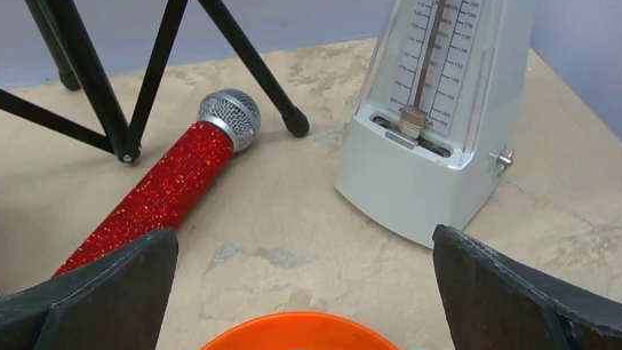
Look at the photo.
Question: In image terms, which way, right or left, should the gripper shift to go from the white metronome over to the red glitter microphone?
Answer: left

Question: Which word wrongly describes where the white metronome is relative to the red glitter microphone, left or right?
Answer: left

